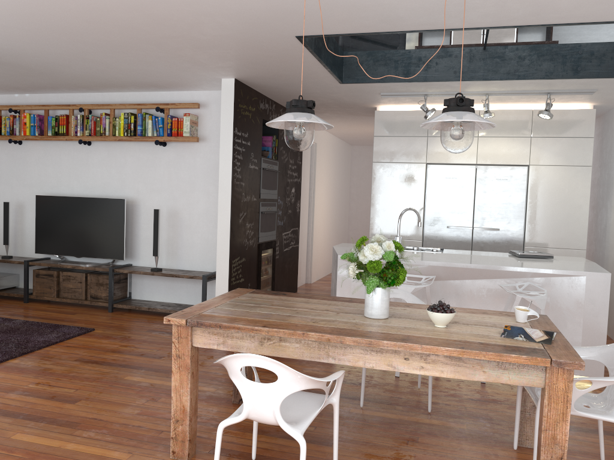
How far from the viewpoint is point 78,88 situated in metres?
6.05

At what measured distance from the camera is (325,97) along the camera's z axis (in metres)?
6.05

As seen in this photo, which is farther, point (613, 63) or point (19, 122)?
point (19, 122)

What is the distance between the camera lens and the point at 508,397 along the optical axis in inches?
148

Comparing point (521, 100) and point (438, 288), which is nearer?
point (438, 288)

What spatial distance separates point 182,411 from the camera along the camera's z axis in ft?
8.77

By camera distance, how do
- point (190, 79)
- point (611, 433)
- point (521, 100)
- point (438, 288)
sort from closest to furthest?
point (611, 433) < point (438, 288) < point (190, 79) < point (521, 100)

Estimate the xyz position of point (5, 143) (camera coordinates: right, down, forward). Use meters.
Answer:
(-3.78, -1.09, 6.67)

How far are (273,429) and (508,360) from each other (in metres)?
1.49

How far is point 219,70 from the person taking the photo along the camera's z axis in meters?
4.95

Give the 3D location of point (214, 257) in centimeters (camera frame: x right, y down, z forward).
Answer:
(-104, 31, 597)

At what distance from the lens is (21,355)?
4.27 m

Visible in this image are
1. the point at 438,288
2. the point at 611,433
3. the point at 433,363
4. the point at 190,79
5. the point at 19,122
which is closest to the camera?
the point at 433,363

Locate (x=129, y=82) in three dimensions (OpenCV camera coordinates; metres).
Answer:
(-1.89, -1.56, 5.64)

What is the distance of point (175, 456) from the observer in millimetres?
2695

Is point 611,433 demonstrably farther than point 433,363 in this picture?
Yes

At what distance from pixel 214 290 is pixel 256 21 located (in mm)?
3286

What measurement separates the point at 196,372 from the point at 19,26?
9.42 ft

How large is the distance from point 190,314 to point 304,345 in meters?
0.63

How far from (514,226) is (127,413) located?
4581mm

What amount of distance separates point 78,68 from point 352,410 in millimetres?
4014

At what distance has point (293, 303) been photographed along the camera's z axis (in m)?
3.09

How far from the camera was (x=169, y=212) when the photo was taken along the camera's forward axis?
6.09 m
